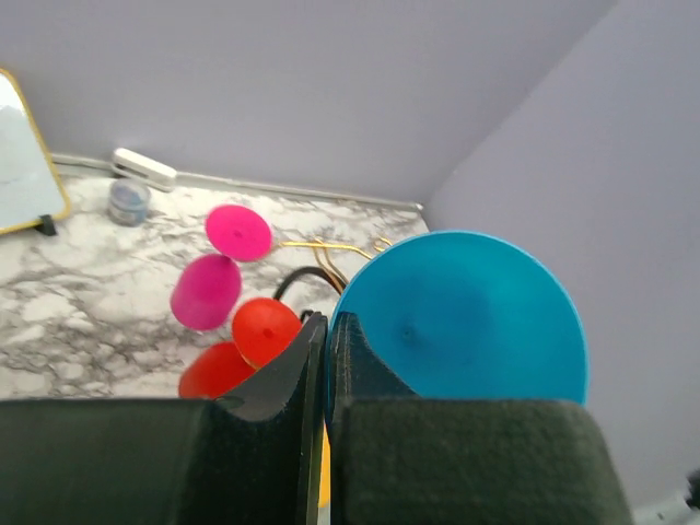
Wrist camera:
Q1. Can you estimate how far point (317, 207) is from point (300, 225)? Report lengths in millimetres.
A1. 85mm

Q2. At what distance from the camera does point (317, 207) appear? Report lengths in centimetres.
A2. 97.2cm

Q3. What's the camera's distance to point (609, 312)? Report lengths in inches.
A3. 32.7in

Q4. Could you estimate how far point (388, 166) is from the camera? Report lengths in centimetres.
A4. 102.9cm

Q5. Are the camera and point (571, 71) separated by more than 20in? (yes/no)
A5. yes

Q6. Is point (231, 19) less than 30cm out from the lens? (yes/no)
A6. no

